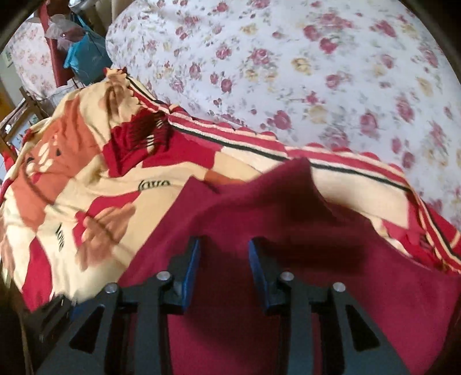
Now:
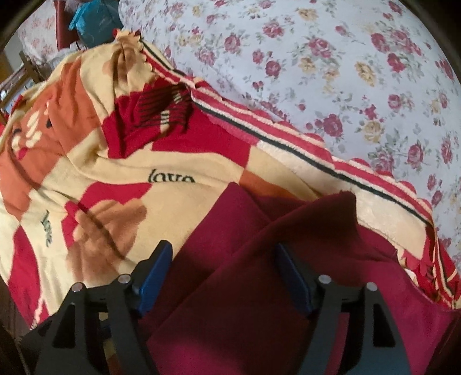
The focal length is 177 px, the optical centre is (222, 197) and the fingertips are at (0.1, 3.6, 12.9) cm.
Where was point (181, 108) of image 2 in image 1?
[162, 131]
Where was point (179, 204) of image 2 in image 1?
[158, 201]
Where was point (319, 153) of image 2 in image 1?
[273, 146]
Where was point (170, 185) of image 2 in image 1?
[153, 189]
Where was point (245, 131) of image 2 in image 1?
[212, 141]
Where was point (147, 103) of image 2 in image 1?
[136, 130]
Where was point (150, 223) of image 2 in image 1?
[138, 217]
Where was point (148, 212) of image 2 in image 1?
[136, 210]
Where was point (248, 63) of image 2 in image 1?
[208, 85]
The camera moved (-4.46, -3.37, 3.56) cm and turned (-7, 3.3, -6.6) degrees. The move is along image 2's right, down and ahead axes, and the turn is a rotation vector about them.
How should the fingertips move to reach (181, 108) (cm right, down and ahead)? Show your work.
In image 1: (162, 131)
Lens distortion: significant, but it mostly cancels in the depth
With the camera's turn undone = (162, 131) rotated by (7, -3.3, 6.6) degrees = (156, 96)
Disparity in x = 156 - 181 = -25 px
Pixels from centre = 156 - 222 = -66 px
Depth = (focal length * move right - pixels from centre * move ahead) / disparity = (177 * (-4.46) - (-66) * 3.56) / (-25) = (-789.42 - (-234.96)) / (-25) = -554.46 / (-25) = 22.2 cm
Right of the camera ≈ -5.9 cm
Down from the camera ≈ -12.5 cm
From the fingertips = (right, down, depth) - fingertips = (-5.9, -12.5, 22.2) - (0.1, 3.6, 12.9) = (-6.0, -16.1, 9.3) cm
Is that point where the fingertips would close? no
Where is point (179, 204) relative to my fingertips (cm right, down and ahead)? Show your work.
In image 1: (158, 201)
Lens distortion: small
With the camera's turn undone = (158, 201) rotated by (7, -3.3, 6.6) degrees = (147, 171)
Disparity in y = 171 - 204 = -33 px
Pixels from centre = 171 - 197 = -26 px
Depth = (focal length * move down - pixels from centre * move ahead) / disparity = (177 * (-3.37) - (-26) * 3.56) / (-33) = (-596.49 - (-92.56)) / (-33) = -503.93 / (-33) = 15.3 cm
Right of the camera ≈ -3.9 cm
Down from the camera ≈ 0.6 cm
From the fingertips = (right, down, depth) - fingertips = (-3.9, 0.6, 15.3) - (0.1, 3.6, 12.9) = (-4.0, -3.0, 2.4) cm
Is that point where the fingertips would close? no
